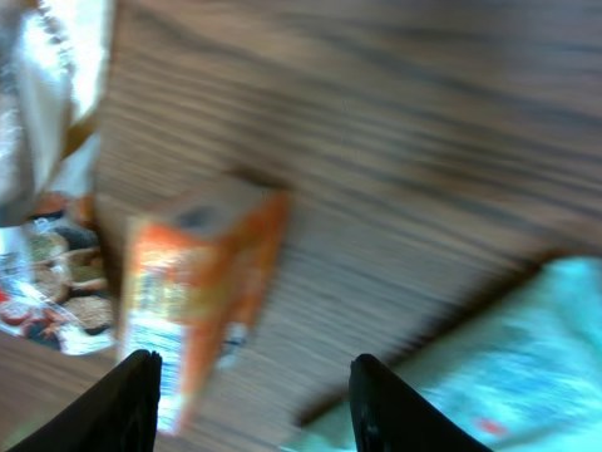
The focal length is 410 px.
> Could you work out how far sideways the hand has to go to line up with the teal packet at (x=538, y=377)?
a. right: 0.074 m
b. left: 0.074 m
a
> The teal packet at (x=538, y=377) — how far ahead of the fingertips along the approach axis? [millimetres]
8 mm.
